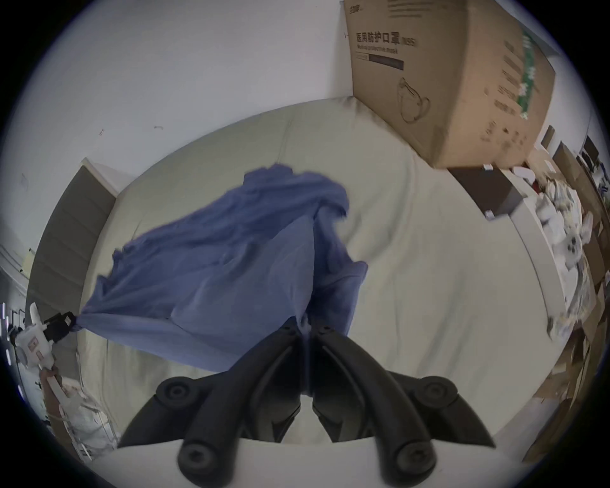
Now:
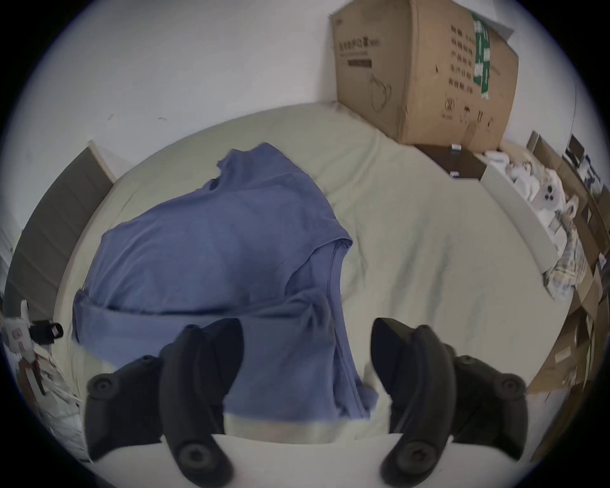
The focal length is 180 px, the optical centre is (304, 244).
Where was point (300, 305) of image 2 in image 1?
hidden
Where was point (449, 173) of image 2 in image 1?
[484, 214]
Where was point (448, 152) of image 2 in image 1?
[481, 177]
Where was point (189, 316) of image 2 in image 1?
hidden
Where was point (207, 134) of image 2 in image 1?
[212, 144]
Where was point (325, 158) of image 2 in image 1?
[359, 199]
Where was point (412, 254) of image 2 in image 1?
[444, 330]
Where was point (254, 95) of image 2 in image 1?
[260, 94]
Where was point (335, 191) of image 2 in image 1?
[376, 256]
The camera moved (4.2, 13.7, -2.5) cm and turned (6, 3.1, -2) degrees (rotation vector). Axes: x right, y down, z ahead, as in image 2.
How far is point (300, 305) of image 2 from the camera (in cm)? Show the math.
Match in image 1: hidden, so can't triangulate
Depth: about 19.3 cm
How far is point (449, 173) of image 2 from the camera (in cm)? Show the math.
Match in image 1: (484, 214)
Lens distortion: too large to triangulate
Depth: about 30.6 cm
